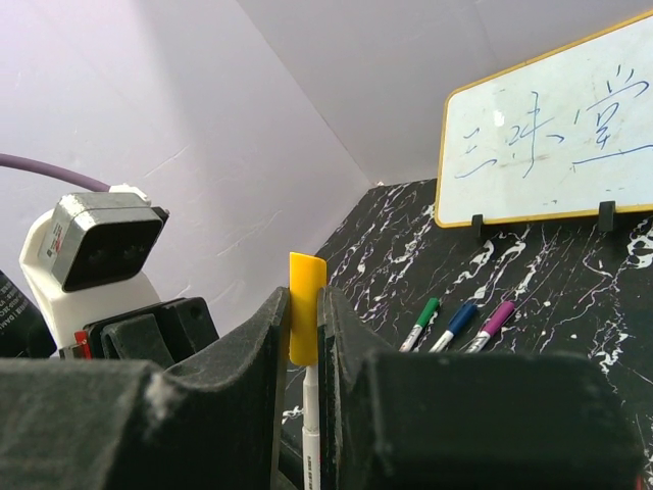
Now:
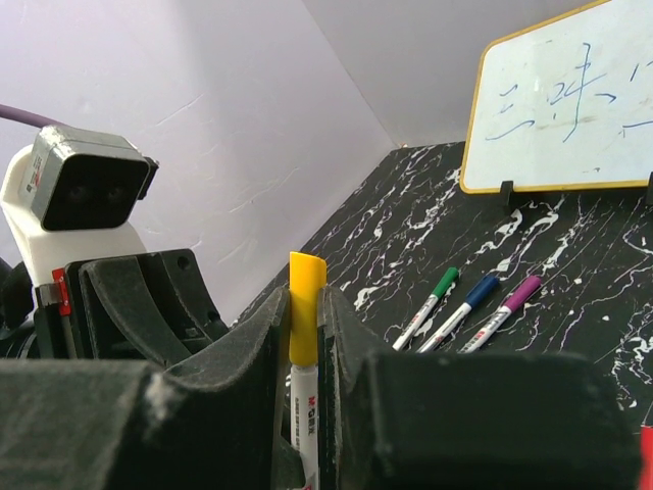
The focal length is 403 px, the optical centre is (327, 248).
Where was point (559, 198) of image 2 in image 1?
[525, 228]
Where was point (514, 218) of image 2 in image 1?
[487, 249]
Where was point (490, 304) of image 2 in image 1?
[470, 330]
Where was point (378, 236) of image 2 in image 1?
[361, 271]
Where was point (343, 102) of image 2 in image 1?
[321, 147]
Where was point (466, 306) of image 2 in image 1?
[449, 334]
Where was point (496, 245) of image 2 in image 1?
[472, 274]
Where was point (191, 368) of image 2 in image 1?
on the gripper
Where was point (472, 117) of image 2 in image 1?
[441, 158]
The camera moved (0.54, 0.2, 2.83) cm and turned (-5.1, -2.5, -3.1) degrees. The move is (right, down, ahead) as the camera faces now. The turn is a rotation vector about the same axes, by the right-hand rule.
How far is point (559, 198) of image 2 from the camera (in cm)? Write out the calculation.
Match in image 1: (525, 228)
Lens distortion: small
Without the rotation = (525, 228) rotated by (5.1, 2.5, 3.1) degrees = (551, 203)
Shift in x = 551 - 559 = -8 px, too small to triangulate
Depth by eye ≈ 45.6 cm
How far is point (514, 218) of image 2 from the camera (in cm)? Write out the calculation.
Match in image 1: (487, 249)
Lens distortion: small
Without the rotation = (487, 249) rotated by (5.1, 2.5, 3.1) degrees = (509, 222)
Shift in x = 509 - 514 = -5 px, too small to triangulate
Depth by eye ≈ 47.7 cm
